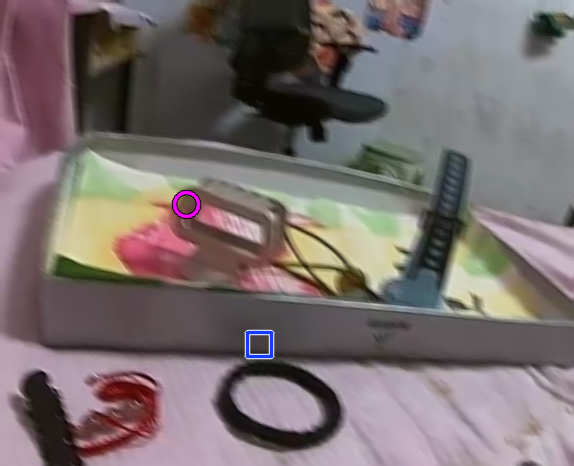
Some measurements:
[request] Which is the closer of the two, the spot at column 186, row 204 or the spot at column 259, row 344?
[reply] the spot at column 259, row 344
